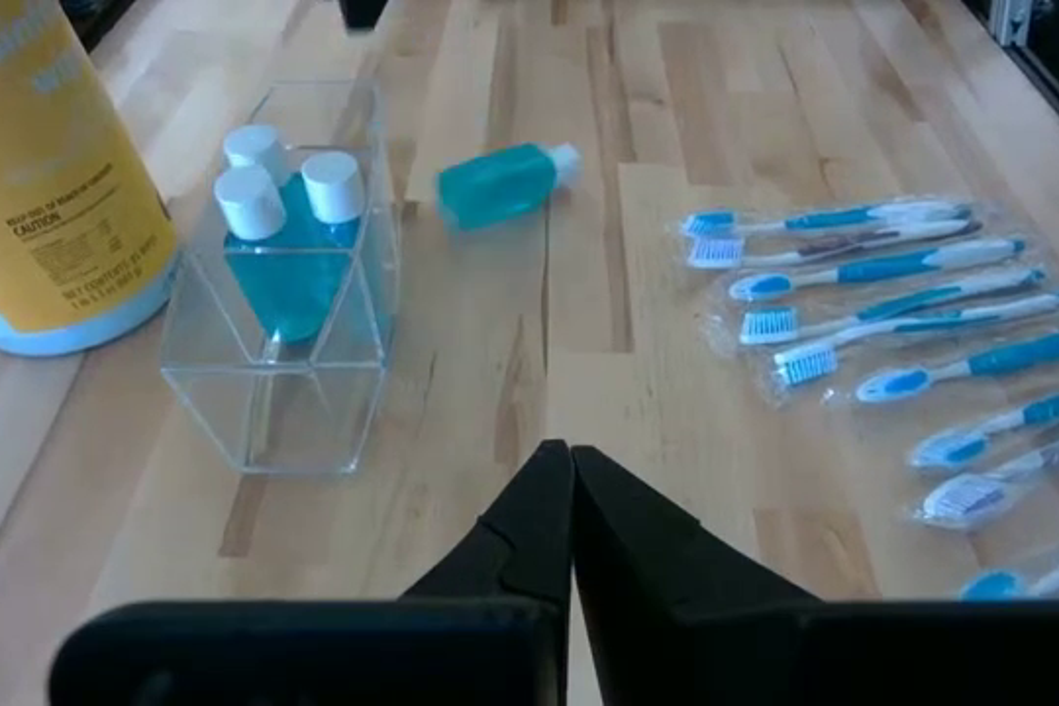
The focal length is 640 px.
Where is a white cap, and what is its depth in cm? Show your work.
Location: (330, 169)
Endpoints: (325, 151), (344, 221)
Size in pixels = sqrt((344 - 325)**2 + (221 - 151)**2) = 73 px
True size ~ 3.0 cm
Depth = focal length * true size / size in pixels = 640 * 3.0 / 73 = 26.3 cm
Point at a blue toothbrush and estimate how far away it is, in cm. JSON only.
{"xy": [952, 448], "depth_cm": 27.6}
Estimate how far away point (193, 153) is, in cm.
41.2
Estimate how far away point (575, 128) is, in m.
0.433
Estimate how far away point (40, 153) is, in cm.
24.5
